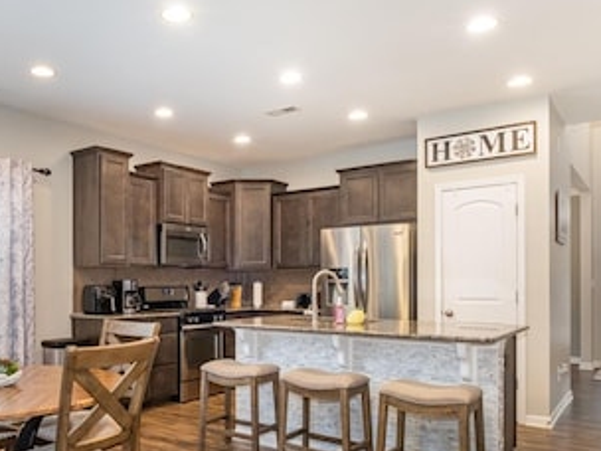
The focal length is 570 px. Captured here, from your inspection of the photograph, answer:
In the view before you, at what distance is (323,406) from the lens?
12.9 ft

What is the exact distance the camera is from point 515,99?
17.4 feet

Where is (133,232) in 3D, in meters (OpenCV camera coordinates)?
(-1.71, 0.08, 5.54)

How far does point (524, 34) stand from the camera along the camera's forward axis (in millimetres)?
3943

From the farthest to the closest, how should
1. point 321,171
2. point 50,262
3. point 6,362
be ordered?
point 321,171
point 50,262
point 6,362

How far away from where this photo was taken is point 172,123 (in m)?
5.60

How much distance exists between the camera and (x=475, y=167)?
547 cm

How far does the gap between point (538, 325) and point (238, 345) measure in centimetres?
259

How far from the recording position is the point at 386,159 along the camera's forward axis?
6.89 m

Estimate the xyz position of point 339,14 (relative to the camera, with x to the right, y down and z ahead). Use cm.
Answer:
(19, -119, 350)

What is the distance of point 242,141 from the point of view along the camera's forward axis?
6491 mm

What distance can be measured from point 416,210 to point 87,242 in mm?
3290

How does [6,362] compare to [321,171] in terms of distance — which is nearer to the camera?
[6,362]

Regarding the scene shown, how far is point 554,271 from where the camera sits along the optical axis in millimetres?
5372

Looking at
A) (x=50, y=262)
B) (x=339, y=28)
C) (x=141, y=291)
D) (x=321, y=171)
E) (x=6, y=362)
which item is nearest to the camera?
(x=6, y=362)

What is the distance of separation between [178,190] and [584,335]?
20.0ft

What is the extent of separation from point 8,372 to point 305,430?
2.07 metres

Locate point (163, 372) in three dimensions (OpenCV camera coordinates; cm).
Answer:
(-139, 149, 541)

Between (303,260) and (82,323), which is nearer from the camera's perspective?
(82,323)

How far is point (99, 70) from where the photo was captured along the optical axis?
13.4 feet

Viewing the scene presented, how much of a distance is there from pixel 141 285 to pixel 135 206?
3.07 feet

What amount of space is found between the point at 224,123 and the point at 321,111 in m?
0.97
